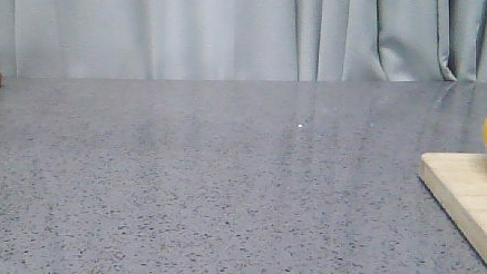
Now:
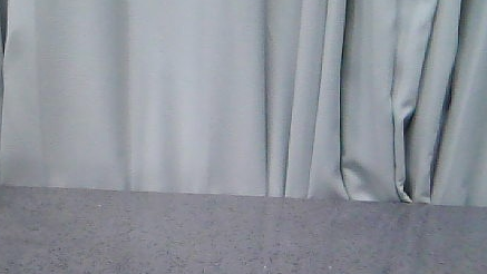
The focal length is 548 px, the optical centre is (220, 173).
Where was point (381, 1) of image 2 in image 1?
out of view
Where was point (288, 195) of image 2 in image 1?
[320, 79]
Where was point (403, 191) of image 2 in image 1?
[447, 67]
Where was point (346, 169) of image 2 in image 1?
[383, 48]
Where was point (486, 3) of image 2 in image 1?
out of view
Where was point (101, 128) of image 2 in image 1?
[119, 9]
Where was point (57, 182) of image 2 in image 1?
[75, 72]
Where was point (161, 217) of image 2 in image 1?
[185, 96]
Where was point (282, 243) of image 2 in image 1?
[317, 110]
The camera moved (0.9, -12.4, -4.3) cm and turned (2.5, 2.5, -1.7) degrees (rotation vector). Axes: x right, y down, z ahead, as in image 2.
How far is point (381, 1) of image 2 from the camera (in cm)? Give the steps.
In image 1: out of view, so can't triangulate
Estimated depth ≈ 68.4 cm
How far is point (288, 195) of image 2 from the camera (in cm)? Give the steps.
In image 1: (320, 79)
Lens distortion: small
With the camera's turn undone = (320, 79) rotated by (-2.5, -2.5, 1.7) degrees = (297, 107)
Shift in y = 107 - 195 = -88 px
Pixels from centre = 107 - 173 = -66 px
Depth = (focal length × move down - pixels from centre × move ahead) / shift = (548 × (-12.4) - (-66) × (-4.3)) / (-88) = (-6795.2 - 283.8) / (-88) = -7079 / (-88) = 80.4 cm
